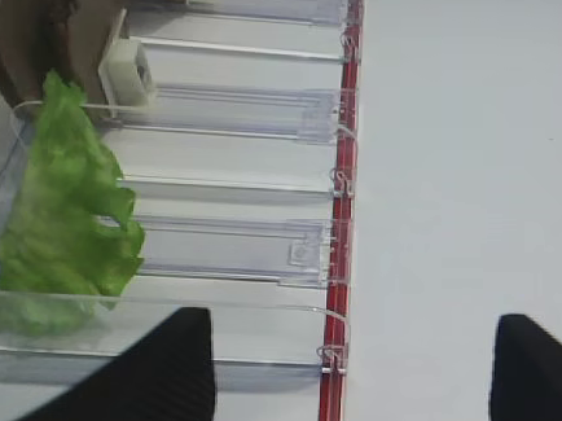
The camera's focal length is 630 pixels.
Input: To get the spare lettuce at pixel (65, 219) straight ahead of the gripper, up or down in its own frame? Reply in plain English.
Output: In the gripper frame, pointing straight at the spare lettuce at pixel (65, 219) requires the gripper to move down.
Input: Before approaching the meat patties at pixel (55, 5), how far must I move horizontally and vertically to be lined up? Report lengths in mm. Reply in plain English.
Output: 147 mm left and 48 mm up to line up with the meat patties at pixel (55, 5).
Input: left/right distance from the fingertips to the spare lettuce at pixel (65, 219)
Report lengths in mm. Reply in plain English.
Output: 124 mm left to line up with the spare lettuce at pixel (65, 219).
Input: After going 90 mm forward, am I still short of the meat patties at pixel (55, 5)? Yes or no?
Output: Yes.
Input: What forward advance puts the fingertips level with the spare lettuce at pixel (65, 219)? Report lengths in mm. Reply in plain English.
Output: 145 mm forward.
